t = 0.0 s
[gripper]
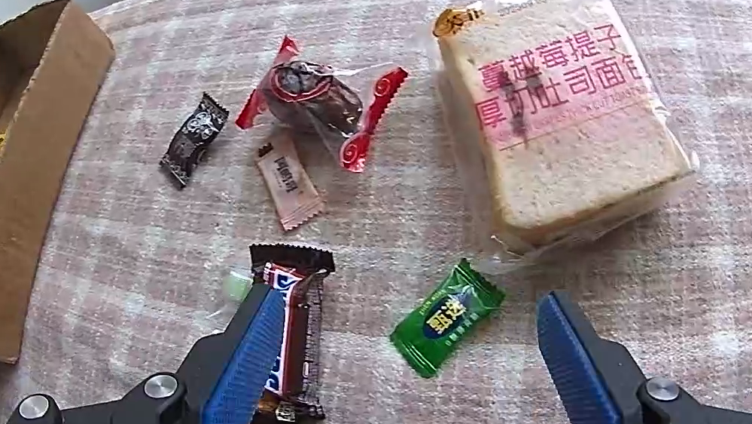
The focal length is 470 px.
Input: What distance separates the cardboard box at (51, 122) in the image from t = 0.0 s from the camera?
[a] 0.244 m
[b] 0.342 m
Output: [a] 0.244 m
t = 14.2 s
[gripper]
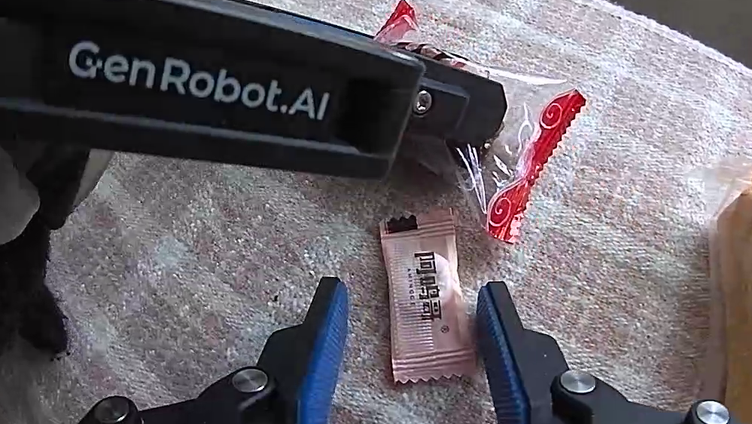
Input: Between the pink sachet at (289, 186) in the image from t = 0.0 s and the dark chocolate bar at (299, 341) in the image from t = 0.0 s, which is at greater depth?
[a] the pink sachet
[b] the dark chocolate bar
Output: [a] the pink sachet
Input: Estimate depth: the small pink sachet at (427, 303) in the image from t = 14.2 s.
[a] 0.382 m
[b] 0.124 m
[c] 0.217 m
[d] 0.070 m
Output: [b] 0.124 m
